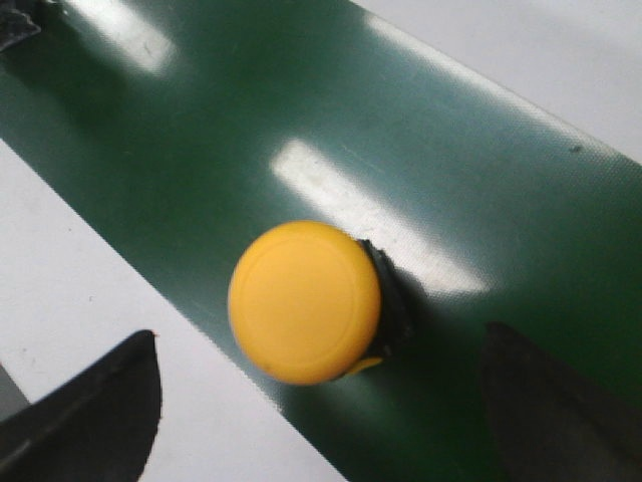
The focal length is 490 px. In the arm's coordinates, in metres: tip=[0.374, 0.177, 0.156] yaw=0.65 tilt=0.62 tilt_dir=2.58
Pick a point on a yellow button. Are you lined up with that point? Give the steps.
Yellow button: at (304, 296)
Going straight down, the gripper lands at: (330, 365)
Error right in the picture ≈ -0.006 m
Error up in the picture ≈ 0.016 m
Picture right, in the arm's axes = (cos(yaw), sin(yaw)) = (cos(0.65), sin(0.65)) = (0.796, 0.605)
Picture up, in the arm's axes = (-sin(yaw), cos(yaw)) = (-0.605, 0.796)
Move = error right × picture right + error up × picture up = -0.006 × (0.796, 0.605) + 0.016 × (-0.605, 0.796) = (-0.014, 0.009) m
Target = tip + move = (0.374, 0.177) + (-0.014, 0.009) = (0.360, 0.186) m
Length of the move = √((-0.014)² + 0.009²) = 0.017 m
Lined up (within 0.02 m)? 0.017 < 0.02, so yes
